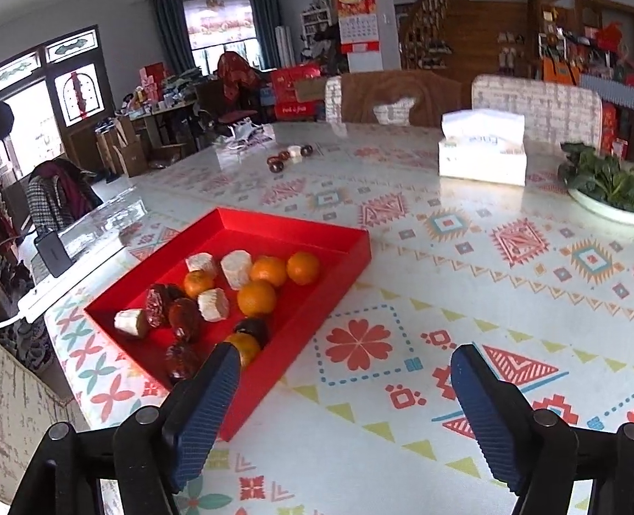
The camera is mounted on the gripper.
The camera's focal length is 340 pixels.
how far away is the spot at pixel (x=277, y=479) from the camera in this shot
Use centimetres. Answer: 18.1 cm.
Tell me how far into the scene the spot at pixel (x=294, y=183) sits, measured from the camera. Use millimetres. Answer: 571 mm.
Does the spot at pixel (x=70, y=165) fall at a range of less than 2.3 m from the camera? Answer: Yes.
